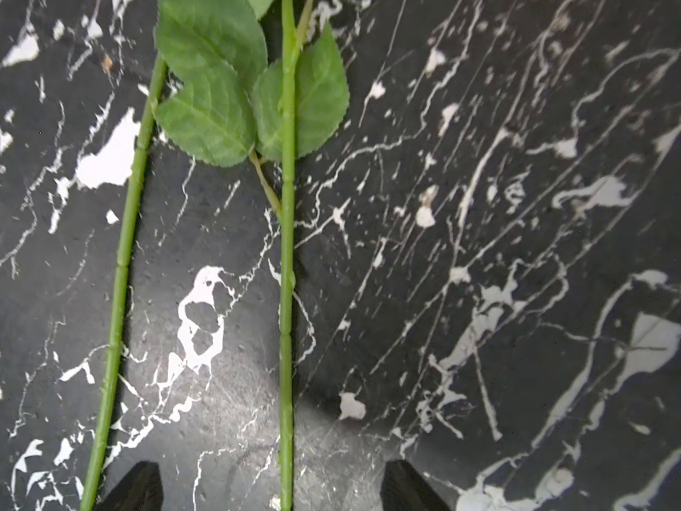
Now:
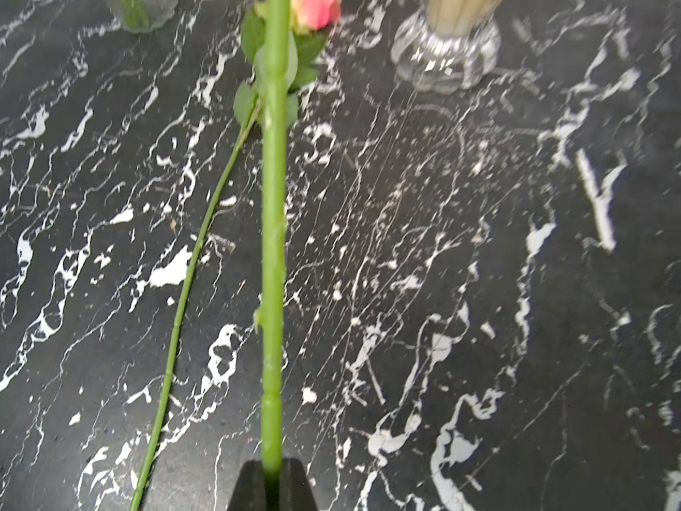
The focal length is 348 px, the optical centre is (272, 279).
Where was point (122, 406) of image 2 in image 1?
[55, 385]
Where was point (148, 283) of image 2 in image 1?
[74, 183]
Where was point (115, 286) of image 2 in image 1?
[25, 186]
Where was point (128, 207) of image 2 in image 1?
[28, 31]
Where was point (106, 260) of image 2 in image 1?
[6, 139]
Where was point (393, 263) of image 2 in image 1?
[569, 146]
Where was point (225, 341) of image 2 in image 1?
[206, 295]
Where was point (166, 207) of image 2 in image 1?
[93, 27]
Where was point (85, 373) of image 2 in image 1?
[0, 328]
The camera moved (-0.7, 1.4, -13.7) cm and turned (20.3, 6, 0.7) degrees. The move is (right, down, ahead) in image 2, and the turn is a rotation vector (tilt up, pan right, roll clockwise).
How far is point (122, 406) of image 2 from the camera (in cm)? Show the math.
Same point in image 1: (55, 385)
Lens distortion: small, but non-square pixels can throw off triangulation
Depth ≈ 27.2 cm
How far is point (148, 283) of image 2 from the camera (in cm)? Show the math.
Same point in image 1: (74, 183)
Lens distortion: small
Without the rotation = (74, 183) rotated by (-20.3, -6, -0.7) degrees = (30, 309)
Shift in x = 30 − 148 = -118 px
Pixels from centre = 30 − 272 = -242 px
Depth = (focal length × move right − pixels from centre × move ahead) ÷ shift = (348 × (-0.7) − (-242) × (-13.7)) ÷ (-118) = (-243.6 − 3315.4) ÷ (-118) = -3559 ÷ (-118) = 30.2 cm
